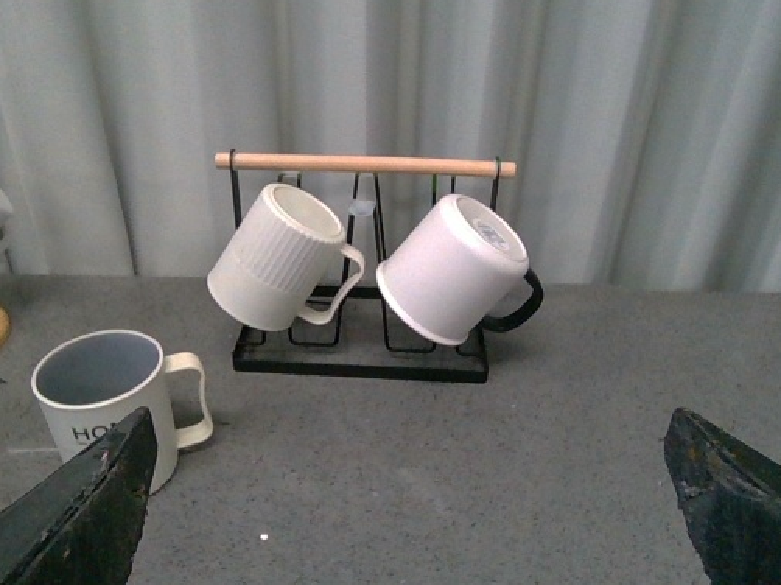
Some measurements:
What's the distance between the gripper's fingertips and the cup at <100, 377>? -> I estimate 15.5 inches.
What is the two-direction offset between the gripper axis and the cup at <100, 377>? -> You'd move 7.4 inches to the left and 8.3 inches down.
